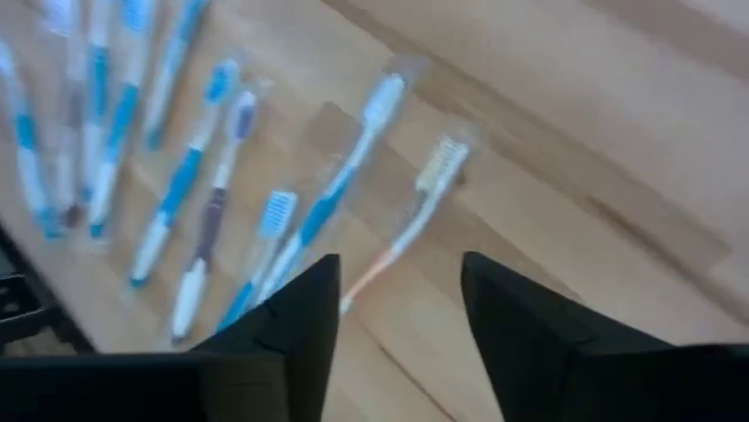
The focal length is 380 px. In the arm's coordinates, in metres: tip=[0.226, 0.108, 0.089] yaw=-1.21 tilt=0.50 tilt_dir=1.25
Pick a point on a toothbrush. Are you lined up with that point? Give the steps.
Toothbrush: pixel (225, 77)
Spot straight below the gripper: (466, 234)
Offset right in the image ≈ -0.155 m
Offset up in the image ≈ 0.096 m
Image right, in the arm's axes = (cos(yaw), sin(yaw)) = (cos(-1.21), sin(-1.21)) = (0.353, -0.936)
Image up, in the arm's axes = (-sin(yaw), cos(yaw)) = (0.936, 0.353)
Move = offset right · image right + offset up · image up = -0.155 · (0.353, -0.936) + 0.096 · (0.936, 0.353) = (0.035, 0.179) m
Goal = tip + move = (0.226, 0.108) + (0.035, 0.179) = (0.261, 0.287) m
Distance to move = √(0.035² + 0.179²) = 0.182 m
Lined up (within 0.02 m)? 0.182 ≥ 0.02, so no
